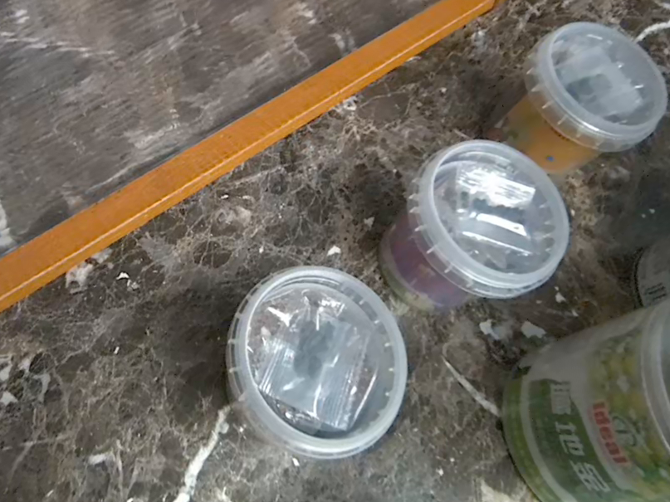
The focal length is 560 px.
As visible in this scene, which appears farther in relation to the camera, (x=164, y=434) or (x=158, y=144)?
(x=158, y=144)

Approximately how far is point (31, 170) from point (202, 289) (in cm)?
10.9

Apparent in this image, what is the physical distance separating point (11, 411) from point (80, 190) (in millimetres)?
109

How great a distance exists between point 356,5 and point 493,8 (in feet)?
0.292

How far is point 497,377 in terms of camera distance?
32.1 cm

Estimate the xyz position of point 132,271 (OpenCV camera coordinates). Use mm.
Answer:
(-103, 10, 269)

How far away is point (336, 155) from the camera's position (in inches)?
13.30

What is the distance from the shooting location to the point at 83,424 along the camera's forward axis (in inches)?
9.29

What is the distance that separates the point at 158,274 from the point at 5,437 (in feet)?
0.329

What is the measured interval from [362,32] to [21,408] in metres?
0.292

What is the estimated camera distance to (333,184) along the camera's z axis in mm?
330

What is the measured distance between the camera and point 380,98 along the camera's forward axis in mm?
365

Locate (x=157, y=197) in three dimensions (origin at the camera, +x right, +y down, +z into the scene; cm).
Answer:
(-8.9, -2.5, 26.6)

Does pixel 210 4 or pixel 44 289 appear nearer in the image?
pixel 44 289

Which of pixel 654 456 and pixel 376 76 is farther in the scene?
pixel 376 76

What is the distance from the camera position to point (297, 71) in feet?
1.135

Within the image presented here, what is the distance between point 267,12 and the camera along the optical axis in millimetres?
356

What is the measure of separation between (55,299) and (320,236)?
144 millimetres

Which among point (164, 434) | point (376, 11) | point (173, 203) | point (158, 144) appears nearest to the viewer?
point (164, 434)

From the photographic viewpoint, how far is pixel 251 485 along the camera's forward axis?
0.835 feet

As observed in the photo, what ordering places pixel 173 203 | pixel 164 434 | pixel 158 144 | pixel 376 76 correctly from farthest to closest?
pixel 376 76, pixel 158 144, pixel 173 203, pixel 164 434

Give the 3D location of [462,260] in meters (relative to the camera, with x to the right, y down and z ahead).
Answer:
(0.050, 0.003, 0.262)

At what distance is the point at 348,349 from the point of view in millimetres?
230
